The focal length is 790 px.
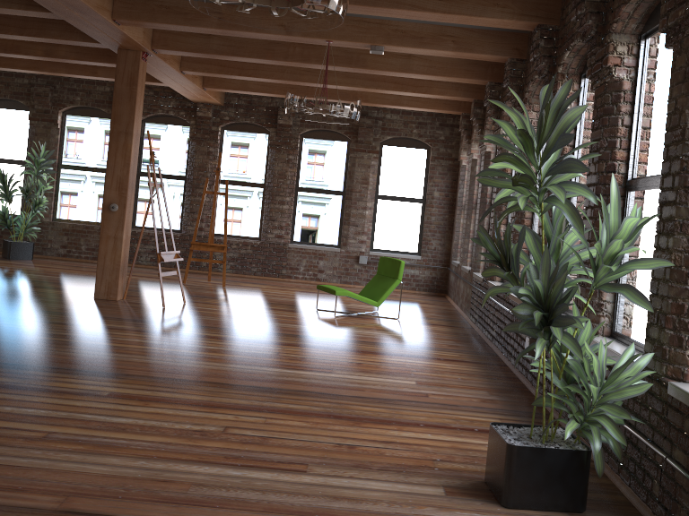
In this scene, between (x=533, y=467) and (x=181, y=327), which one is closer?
(x=533, y=467)

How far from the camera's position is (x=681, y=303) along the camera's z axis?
149 inches

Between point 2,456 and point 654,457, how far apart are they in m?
3.18

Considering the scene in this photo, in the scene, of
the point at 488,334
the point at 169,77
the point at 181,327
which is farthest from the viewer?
the point at 169,77

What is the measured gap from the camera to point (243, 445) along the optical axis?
4.49 m

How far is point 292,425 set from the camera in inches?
196

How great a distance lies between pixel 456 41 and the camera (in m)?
8.14

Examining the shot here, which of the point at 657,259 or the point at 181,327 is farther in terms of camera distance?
the point at 181,327

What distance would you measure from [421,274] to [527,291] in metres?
10.9

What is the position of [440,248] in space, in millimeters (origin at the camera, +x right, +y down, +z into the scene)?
(1774, -175, 14555)

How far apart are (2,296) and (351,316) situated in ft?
13.7

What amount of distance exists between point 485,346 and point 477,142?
14.8 ft

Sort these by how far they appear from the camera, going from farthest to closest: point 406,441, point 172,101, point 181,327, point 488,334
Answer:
point 172,101 > point 488,334 > point 181,327 > point 406,441

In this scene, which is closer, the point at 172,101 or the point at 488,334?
the point at 488,334

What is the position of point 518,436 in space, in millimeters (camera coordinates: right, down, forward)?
(891, 916, 4090)

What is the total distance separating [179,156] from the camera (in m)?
14.8

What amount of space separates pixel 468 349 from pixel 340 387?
9.06 feet

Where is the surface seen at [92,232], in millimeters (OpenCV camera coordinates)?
(-4604, -477, 14760)

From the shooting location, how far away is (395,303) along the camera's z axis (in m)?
12.6

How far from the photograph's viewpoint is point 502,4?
6.67 m

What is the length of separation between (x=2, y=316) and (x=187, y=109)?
731 centimetres

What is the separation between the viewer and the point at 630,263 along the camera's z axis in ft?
12.0

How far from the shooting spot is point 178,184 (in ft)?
48.6
